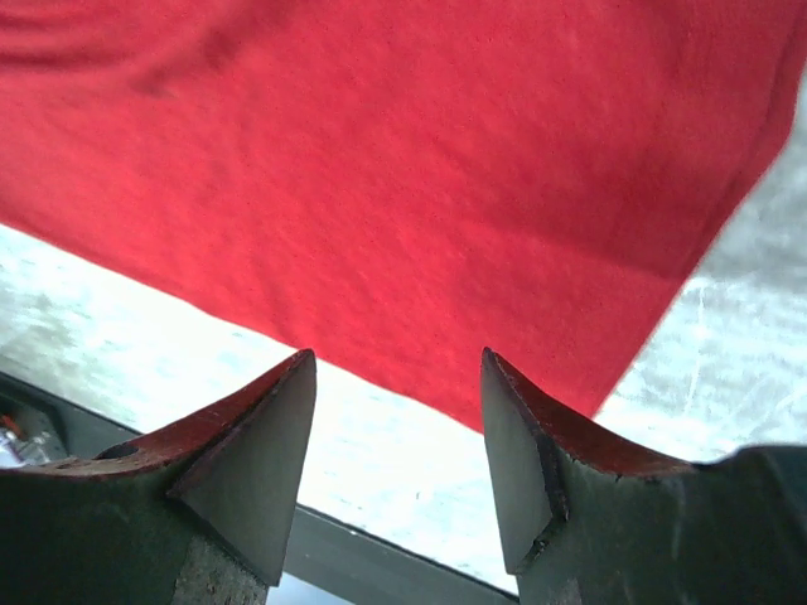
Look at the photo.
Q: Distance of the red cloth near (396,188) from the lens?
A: 19.3 cm.
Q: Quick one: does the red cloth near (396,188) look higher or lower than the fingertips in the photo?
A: Higher.
